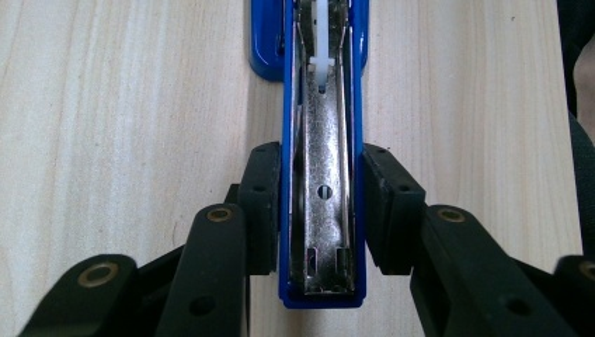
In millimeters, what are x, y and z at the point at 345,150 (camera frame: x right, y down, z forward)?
(13, -5, 85)

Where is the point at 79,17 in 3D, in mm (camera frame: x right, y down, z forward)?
(-89, -62, 123)

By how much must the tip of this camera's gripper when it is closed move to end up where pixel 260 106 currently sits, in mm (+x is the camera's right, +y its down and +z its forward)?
(-25, -28, 16)

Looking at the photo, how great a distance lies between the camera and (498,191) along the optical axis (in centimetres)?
13.8

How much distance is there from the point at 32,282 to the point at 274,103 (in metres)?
0.11

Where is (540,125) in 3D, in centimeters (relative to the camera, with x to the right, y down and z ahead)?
(11.8, -2.1, 14.7)

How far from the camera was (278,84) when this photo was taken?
0.428ft

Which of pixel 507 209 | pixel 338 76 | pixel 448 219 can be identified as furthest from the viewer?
pixel 507 209

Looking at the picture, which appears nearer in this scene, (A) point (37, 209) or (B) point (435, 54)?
(A) point (37, 209)

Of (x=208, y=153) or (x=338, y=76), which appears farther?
(x=208, y=153)

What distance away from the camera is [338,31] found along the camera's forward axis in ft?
0.31

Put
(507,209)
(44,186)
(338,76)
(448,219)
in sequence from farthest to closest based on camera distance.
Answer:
1. (507,209)
2. (44,186)
3. (338,76)
4. (448,219)

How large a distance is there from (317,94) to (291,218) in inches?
1.44

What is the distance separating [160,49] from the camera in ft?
0.41

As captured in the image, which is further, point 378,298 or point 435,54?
point 435,54

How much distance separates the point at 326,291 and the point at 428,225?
0.03 m

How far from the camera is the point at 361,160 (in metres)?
0.09

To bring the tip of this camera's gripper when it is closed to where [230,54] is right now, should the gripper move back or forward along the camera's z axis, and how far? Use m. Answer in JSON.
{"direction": "forward", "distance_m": 0.018}

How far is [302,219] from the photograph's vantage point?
8.1 cm

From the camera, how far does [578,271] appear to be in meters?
0.05

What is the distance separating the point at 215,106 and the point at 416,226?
0.297 ft

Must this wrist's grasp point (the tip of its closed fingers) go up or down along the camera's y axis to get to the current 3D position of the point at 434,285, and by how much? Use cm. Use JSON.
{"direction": "down", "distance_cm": 2.4}

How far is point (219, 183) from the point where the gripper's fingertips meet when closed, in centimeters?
4.2

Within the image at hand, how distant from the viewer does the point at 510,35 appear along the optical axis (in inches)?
6.03

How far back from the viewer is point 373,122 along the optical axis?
0.13 meters
